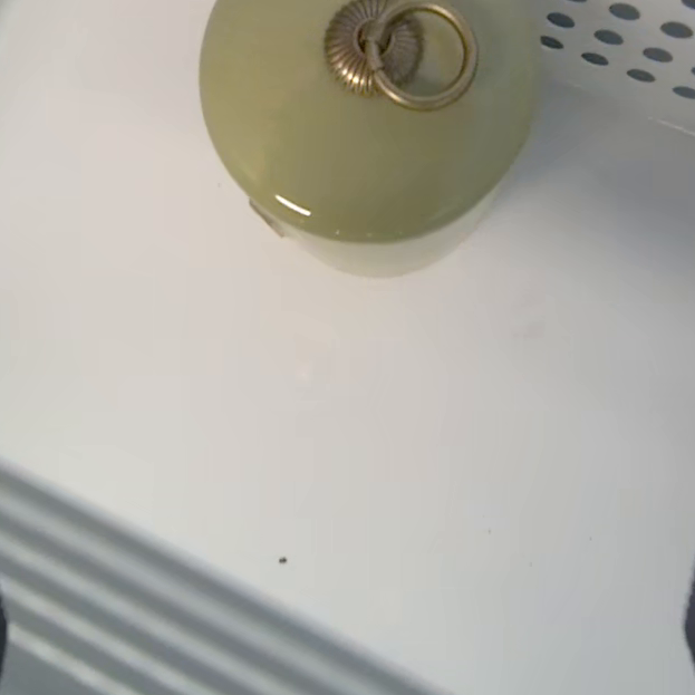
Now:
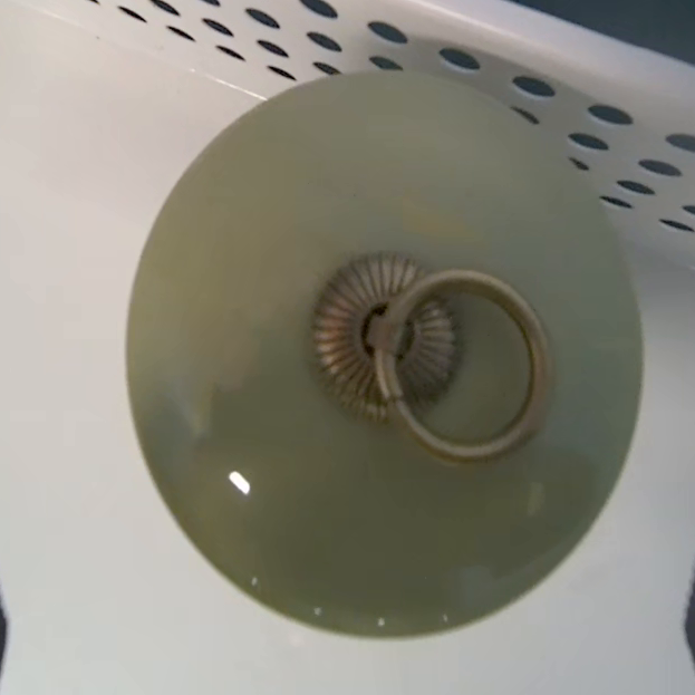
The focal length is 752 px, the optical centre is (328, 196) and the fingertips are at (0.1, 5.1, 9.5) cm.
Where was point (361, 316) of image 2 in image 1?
[356, 30]
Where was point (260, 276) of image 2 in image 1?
[289, 19]
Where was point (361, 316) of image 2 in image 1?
[356, 30]
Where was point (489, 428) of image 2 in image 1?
[437, 88]
